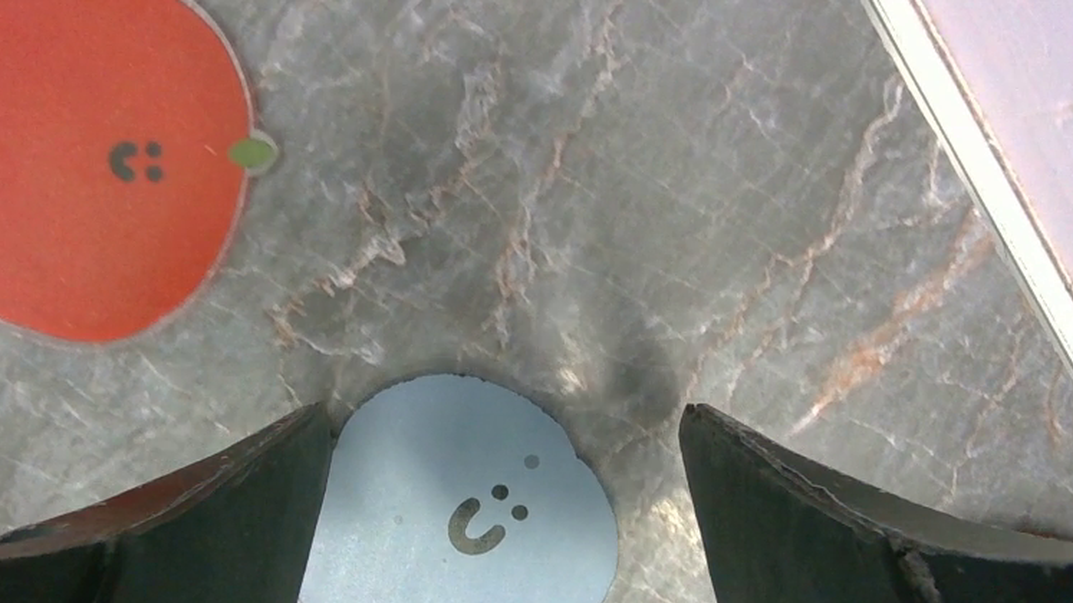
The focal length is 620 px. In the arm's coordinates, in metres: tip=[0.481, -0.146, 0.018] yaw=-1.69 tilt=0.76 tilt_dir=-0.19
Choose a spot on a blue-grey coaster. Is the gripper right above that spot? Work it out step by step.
Blue-grey coaster: pixel (458, 531)
Going straight down, the gripper lands at: (503, 409)
Offset right in the image ~ -0.011 m
Offset up in the image ~ -0.033 m
Image right, in the arm's axes = (cos(yaw), sin(yaw)) = (cos(-1.69), sin(-1.69)) = (-0.119, -0.993)
Image up, in the arm's axes = (-sin(yaw), cos(yaw)) = (0.993, -0.119)
Move = offset right * image right + offset up * image up = -0.011 * (-0.119, -0.993) + (-0.033) * (0.993, -0.119) = (-0.031, 0.015) m
Goal = tip + move = (0.481, -0.146) + (-0.031, 0.015) = (0.450, -0.131) m
Distance to move = sqrt((-0.031)**2 + 0.015**2) = 0.034 m
Lined up (within 0.02 m)? 0.034 >= 0.02, so no
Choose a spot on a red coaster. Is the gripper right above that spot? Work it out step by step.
Red coaster: pixel (63, 158)
Going straight down, the gripper lands at: (503, 409)
Offset right in the image ~ -0.101 m
Offset up in the image ~ 0.059 m
Image right, in the arm's axes = (cos(yaw), sin(yaw)) = (cos(-1.69), sin(-1.69)) = (-0.119, -0.993)
Image up, in the arm's axes = (-sin(yaw), cos(yaw)) = (0.993, -0.119)
Move = offset right * image right + offset up * image up = -0.101 * (-0.119, -0.993) + 0.059 * (0.993, -0.119) = (0.071, 0.093) m
Goal = tip + move = (0.481, -0.146) + (0.071, 0.093) = (0.552, -0.053) m
Distance to move = sqrt(0.071**2 + 0.093**2) = 0.117 m
Lined up (within 0.02 m)? 0.117 >= 0.02, so no
